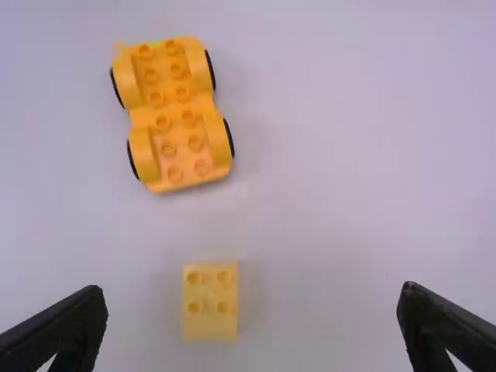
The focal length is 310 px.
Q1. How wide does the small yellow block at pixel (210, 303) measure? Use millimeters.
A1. 30 millimeters

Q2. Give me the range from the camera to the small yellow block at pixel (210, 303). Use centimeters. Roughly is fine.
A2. 17 centimeters

